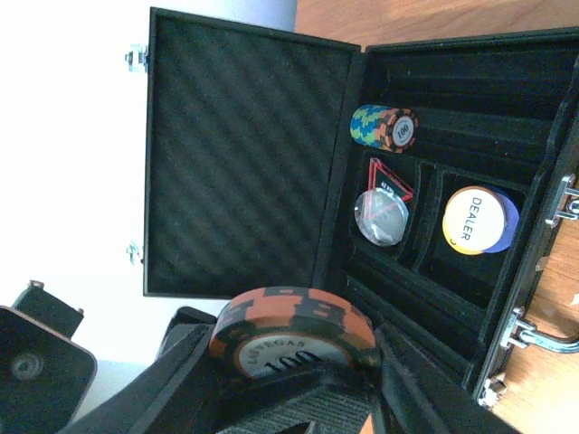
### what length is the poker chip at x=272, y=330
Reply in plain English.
Lengthwise, the poker chip at x=272, y=330 comes in at around 3.7 cm.

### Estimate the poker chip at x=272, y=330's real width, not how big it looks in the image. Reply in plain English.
A gripper closing on the poker chip at x=272, y=330 needs an opening of about 1.9 cm.

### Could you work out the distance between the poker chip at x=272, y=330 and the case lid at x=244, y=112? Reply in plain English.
Straight-line distance, the poker chip at x=272, y=330 to the case lid at x=244, y=112: 34.1 cm.

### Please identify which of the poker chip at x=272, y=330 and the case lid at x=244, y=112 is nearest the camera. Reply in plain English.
Between the poker chip at x=272, y=330 and the case lid at x=244, y=112, the one that comes first in depth is the poker chip.

